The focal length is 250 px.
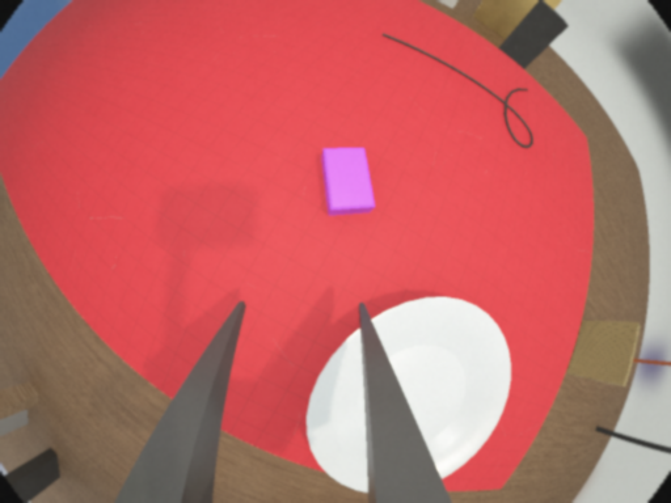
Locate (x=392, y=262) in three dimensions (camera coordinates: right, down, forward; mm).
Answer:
(40, 8, 172)

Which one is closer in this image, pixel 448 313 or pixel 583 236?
pixel 448 313

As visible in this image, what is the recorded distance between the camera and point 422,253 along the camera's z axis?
177 millimetres

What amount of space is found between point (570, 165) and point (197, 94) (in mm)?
477

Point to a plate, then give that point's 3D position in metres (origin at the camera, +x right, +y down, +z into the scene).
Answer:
(434, 377), at (0.074, 0.095, 0.161)

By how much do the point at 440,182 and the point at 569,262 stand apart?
20.7 centimetres

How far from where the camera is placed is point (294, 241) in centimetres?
16.5

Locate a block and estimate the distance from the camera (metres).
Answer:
(346, 181), 0.159 metres

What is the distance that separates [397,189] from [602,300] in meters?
2.35

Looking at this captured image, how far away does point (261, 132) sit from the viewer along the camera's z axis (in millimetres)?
172

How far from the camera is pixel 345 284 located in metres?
0.17

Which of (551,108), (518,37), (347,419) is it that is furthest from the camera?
(518,37)

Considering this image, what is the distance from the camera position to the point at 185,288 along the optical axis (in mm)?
149

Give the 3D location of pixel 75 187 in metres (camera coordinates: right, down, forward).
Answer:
(-0.253, -0.062, 0.141)

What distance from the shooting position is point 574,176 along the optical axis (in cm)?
23.3

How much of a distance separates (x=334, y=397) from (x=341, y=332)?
4.5 centimetres

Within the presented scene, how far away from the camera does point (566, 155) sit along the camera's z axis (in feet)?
0.78

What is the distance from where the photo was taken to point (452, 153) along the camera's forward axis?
19.5cm

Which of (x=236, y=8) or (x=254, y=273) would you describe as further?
(x=236, y=8)
